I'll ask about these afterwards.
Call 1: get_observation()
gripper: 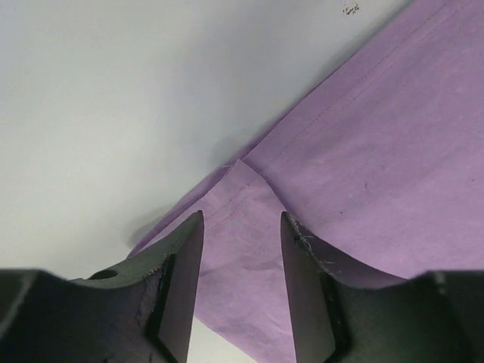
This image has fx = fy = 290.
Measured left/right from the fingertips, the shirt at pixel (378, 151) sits 8 cm to the right.
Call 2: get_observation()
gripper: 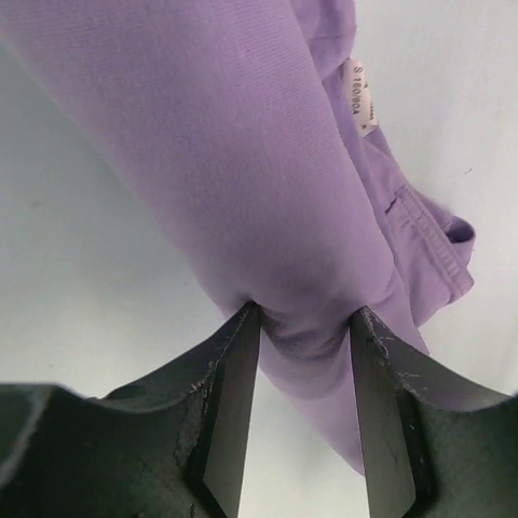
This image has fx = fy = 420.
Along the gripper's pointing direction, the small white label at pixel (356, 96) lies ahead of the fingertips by 9 cm.
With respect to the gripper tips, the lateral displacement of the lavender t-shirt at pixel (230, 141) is 2 cm to the left.
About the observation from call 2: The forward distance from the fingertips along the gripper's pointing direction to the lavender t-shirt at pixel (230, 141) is 2 cm.
